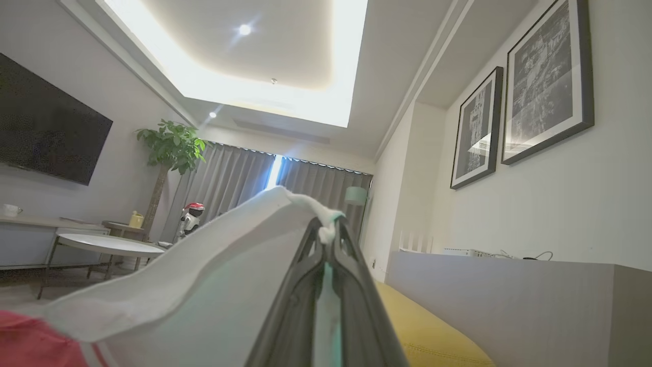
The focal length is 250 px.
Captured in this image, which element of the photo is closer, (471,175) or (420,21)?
(471,175)

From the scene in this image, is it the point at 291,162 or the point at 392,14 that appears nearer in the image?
the point at 392,14

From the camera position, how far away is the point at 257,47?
2.360 metres

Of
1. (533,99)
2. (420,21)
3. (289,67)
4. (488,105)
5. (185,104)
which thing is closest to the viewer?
(533,99)

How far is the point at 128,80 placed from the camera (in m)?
2.757

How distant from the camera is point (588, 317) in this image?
397 millimetres

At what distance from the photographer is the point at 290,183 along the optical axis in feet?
13.030

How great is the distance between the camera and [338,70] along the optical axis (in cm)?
237.6

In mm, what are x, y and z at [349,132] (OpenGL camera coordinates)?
(308, 961, -3390)

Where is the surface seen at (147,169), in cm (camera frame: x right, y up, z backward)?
(-230.2, 43.6, -318.5)

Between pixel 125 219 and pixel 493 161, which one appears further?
pixel 125 219

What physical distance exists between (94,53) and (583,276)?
3.664 meters

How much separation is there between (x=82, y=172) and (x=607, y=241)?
3.527m

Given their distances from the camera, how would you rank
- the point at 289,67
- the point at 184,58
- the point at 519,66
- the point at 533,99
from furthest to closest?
the point at 184,58 > the point at 289,67 > the point at 519,66 > the point at 533,99

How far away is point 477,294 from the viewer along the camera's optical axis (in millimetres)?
711

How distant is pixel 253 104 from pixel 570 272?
335.1 centimetres

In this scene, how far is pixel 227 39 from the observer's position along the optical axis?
2354 millimetres

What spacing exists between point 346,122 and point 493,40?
1898 mm

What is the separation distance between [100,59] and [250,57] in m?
1.492

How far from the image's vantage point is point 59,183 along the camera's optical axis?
2152 mm

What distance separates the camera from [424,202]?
194.3 centimetres

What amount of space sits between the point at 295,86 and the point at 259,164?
1.607m

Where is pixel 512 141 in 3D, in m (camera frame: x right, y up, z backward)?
(0.828, 0.274, -1.098)
